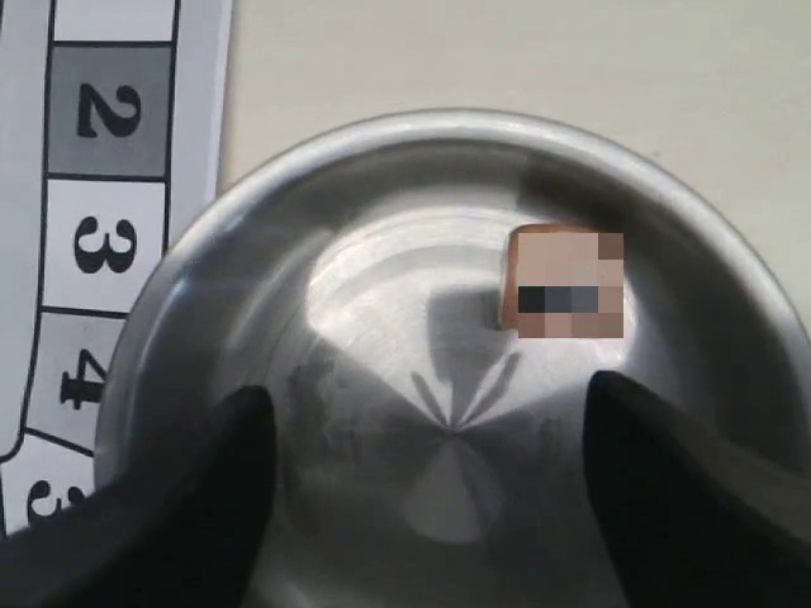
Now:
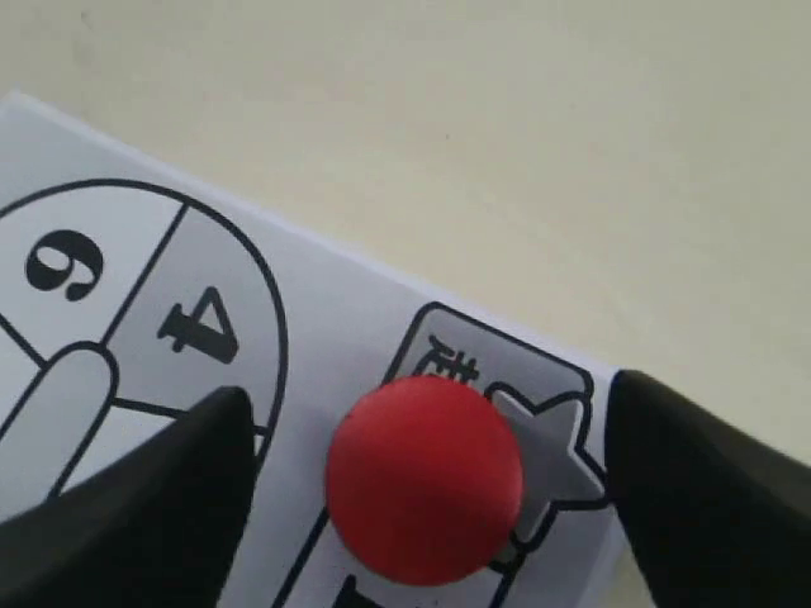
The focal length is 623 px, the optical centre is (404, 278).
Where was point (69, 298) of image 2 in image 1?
out of view
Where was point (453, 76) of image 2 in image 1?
out of view
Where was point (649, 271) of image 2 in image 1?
out of view
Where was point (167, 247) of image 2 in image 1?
out of view
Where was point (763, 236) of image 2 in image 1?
out of view
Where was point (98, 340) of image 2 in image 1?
out of view
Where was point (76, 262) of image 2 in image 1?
out of view
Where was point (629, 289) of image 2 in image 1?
out of view
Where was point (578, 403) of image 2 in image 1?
out of view
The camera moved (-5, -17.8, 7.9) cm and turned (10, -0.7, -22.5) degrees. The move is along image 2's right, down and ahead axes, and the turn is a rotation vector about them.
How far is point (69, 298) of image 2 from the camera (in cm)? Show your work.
Match in image 1: out of view, so can't triangulate
Depth by eye ≈ 18.0 cm
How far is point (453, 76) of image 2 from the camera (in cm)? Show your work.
Match in image 1: out of view, so can't triangulate
Depth by eye ≈ 19.0 cm
